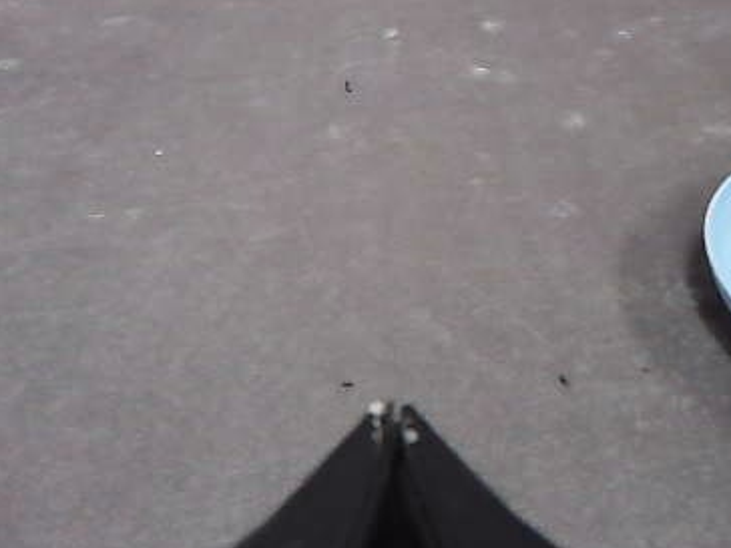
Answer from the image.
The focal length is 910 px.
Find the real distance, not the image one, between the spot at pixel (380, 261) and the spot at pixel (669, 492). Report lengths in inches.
5.8 inches
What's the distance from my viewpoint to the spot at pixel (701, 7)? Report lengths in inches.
22.7 inches
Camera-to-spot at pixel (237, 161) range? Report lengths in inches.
17.4 inches
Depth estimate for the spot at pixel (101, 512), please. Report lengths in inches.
10.6 inches
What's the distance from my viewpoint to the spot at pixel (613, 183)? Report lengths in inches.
16.0 inches
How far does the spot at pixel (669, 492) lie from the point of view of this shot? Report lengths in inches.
10.3 inches
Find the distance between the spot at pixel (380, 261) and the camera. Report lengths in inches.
14.3 inches
